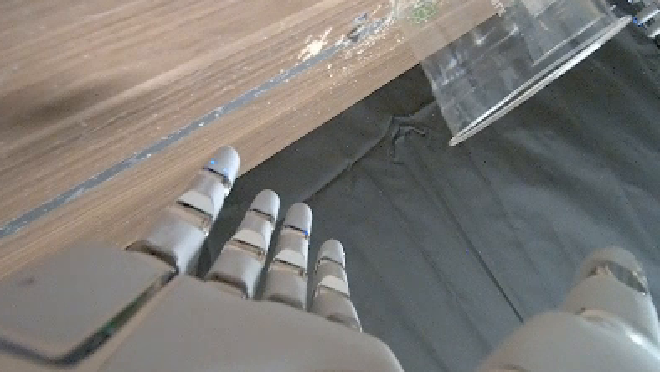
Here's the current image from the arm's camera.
### Which is nearest the camera out of the spot at pixel <29, 29> and the spot at pixel <429, 371>?
the spot at pixel <29, 29>

### Which has more distance from the camera: the spot at pixel <657, 12> or the spot at pixel <344, 36>?
The more distant is the spot at pixel <657, 12>.

### Camera-to-spot at pixel <366, 243> range, in cm?
I'd estimate 62.3 centimetres.

